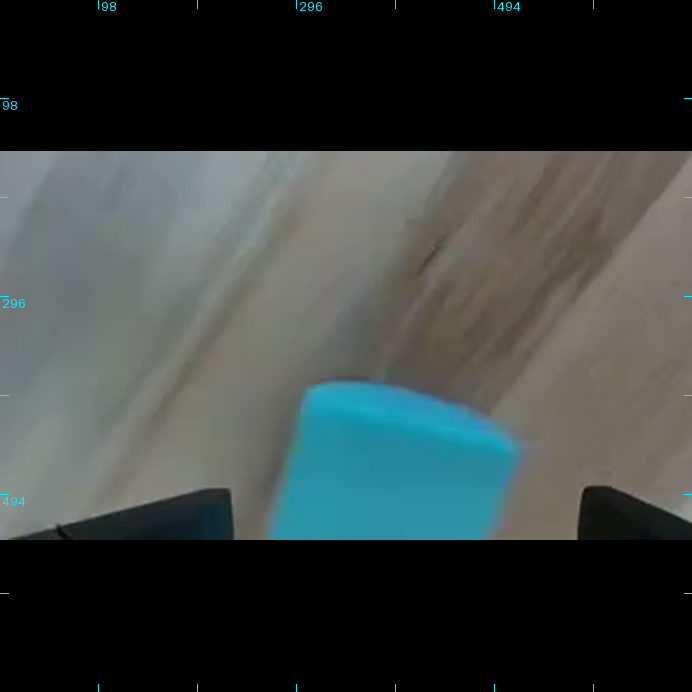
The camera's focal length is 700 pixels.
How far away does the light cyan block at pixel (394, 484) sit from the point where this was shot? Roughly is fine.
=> 12 centimetres.
